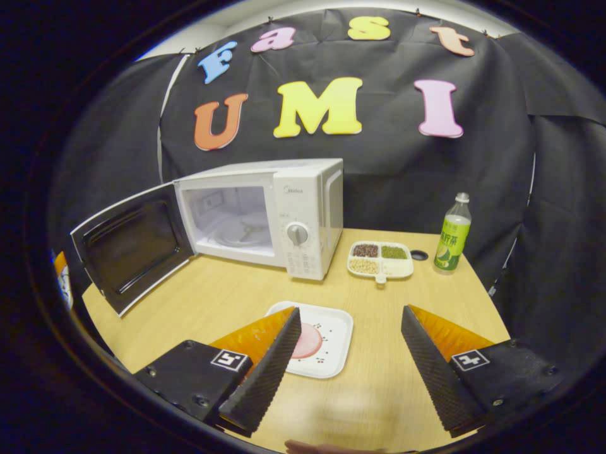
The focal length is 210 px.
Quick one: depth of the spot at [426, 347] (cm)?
7.2
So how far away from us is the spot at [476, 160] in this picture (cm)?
47.4
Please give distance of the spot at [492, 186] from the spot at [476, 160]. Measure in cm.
12.9
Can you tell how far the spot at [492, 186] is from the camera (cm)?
47.8
